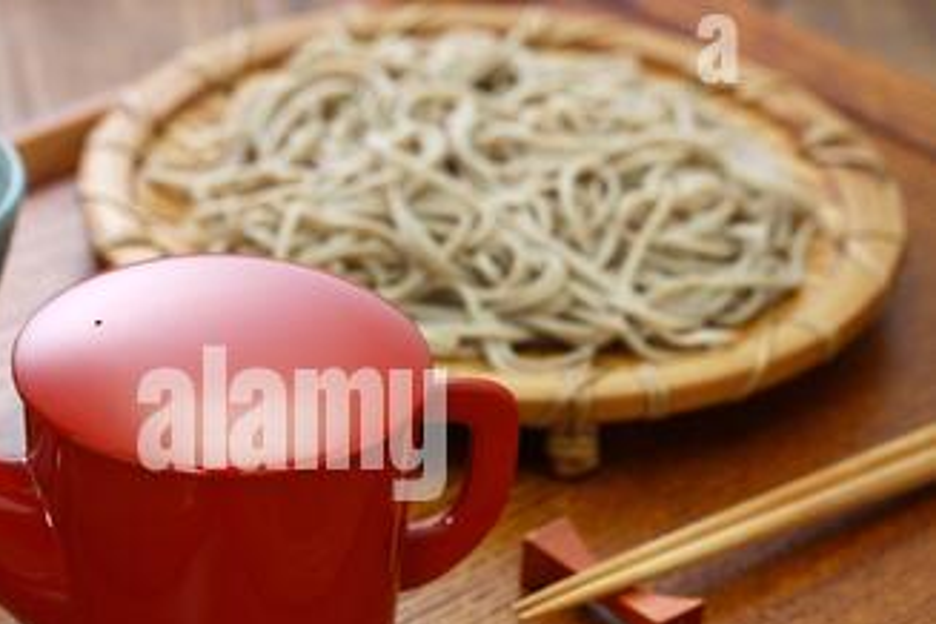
**Question:** What's the z-distance of the teapot lid at (213,353) from the camera?
A. 128.5 centimeters B. 63.0 centimeters
**Answer:** B. 63.0 centimeters

**Question:** From the camera's point of view, is the soba noodle at (496,193) or the brown chopstick rest at (631,608) farther away?
A. the soba noodle B. the brown chopstick rest
**Answer:** A. the soba noodle

**Question:** Report the point-to-point distance between the teapot lid at (213,353) and the red teapot at (213,508).
A. 3.1 centimeters B. 1.7 centimeters C. 0.6 centimeters D. 1.0 centimeters
**Answer:** A. 3.1 centimeters

**Question:** Which is bigger, the teapot lid at (213,353) or the soba noodle at (496,193)?
A. the soba noodle B. the teapot lid
**Answer:** A. the soba noodle

